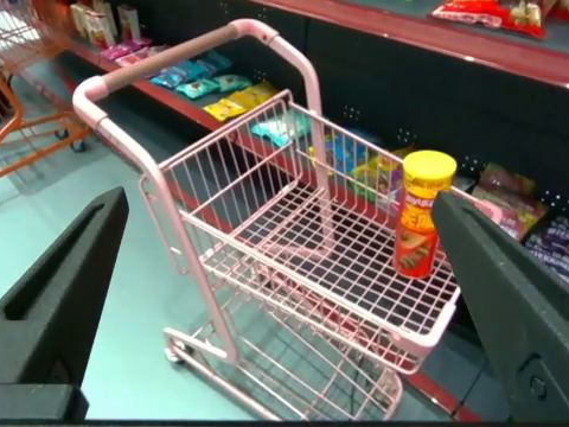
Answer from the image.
Between the spot at pixel [256, 390] and the spot at pixel [202, 72], how much farther out is the latter?
Options: 32.8 cm | 66.4 cm | 271.9 cm | 134.3 cm
32.8 cm
Between the spot at pixel [370, 408] and the spot at pixel [209, 67], how much farther out is the latter?
Options: 71.5 cm | 42.3 cm | 25.0 cm
42.3 cm
Is the spot at pixel [377, 172] out past 75 cm from the camera?
Options: No | Yes
Yes
Estimate depth: the spot at pixel [181, 351].
Options: 163.2 cm | 74.5 cm | 110.2 cm
110.2 cm
camera to the spot at pixel [208, 410] distance pls
Options: 55.0 cm | 106.8 cm
106.8 cm
How long would a straight line from the spot at pixel [208, 410] to the spot at pixel [256, 390] be?
Options: 14.7 cm | 21.8 cm | 32.6 cm
14.7 cm
If you measured straight from the spot at pixel [370, 408] to the spot at pixel [181, 351] with a ruler, what would you get?
Options: 83.8 cm | 54.0 cm
54.0 cm
